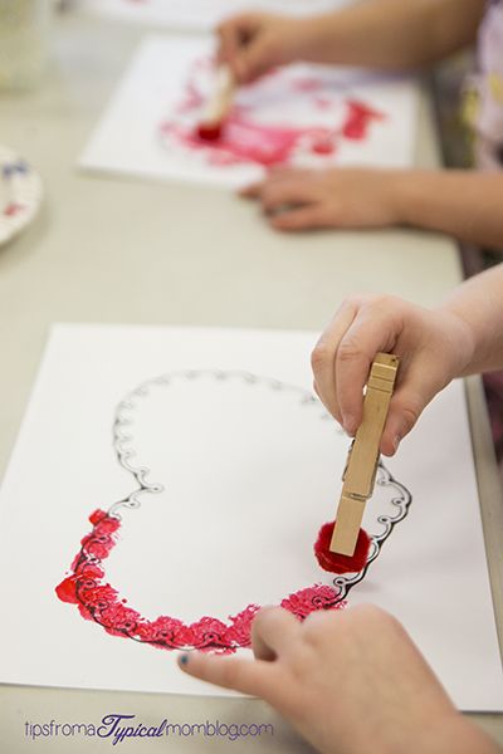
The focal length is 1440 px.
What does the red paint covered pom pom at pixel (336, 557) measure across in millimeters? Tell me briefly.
Looks like 24 millimetres.
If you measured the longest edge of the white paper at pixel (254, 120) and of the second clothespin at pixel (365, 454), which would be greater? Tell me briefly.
In real life, the white paper.
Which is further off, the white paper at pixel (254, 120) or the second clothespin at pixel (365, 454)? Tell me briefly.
the white paper
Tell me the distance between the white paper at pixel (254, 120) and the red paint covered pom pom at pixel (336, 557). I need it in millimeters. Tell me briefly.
I'd say 455 millimetres.
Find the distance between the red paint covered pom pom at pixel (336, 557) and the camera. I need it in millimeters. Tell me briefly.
Close to 656 millimetres.
